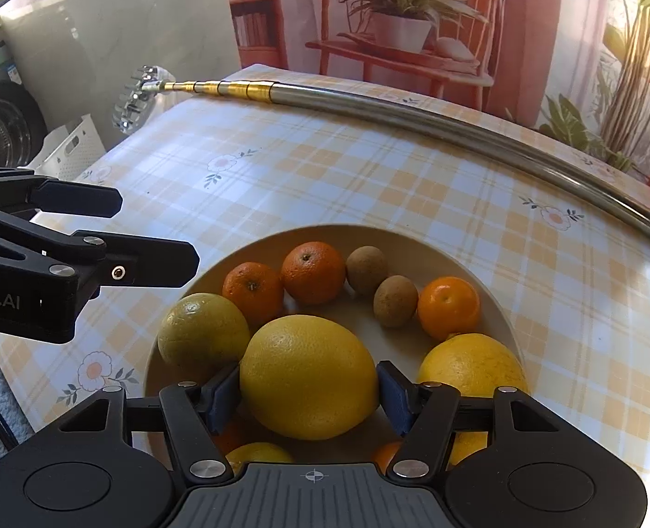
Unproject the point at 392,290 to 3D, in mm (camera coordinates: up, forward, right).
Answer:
(-14, 189, 37)

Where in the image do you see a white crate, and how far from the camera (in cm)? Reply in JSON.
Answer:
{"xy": [72, 149], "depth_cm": 89.3}

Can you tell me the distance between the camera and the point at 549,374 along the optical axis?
0.175 m

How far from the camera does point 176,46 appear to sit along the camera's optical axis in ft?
3.418

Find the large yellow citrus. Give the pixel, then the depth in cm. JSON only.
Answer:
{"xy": [308, 357], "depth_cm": 11.5}

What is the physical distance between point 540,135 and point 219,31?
3.871 feet

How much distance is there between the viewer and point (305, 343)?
118mm

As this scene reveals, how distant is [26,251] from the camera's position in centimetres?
6.6

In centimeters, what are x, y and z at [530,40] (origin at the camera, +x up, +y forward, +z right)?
(44.9, 48.9, 40.6)

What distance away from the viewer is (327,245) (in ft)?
0.661

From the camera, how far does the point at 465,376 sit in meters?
0.126

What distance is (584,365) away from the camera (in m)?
0.175

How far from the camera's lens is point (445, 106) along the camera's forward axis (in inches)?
16.26

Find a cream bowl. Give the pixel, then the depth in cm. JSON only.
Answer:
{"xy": [419, 247], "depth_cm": 20.8}

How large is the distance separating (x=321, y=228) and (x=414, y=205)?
9.6cm

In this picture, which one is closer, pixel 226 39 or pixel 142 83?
pixel 142 83

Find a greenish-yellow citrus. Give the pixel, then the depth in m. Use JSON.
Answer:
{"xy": [204, 329], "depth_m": 0.151}

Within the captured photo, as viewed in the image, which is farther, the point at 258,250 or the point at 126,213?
the point at 126,213

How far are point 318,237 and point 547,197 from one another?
0.233 m

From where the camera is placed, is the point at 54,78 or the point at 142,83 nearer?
the point at 142,83

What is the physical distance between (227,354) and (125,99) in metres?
0.679
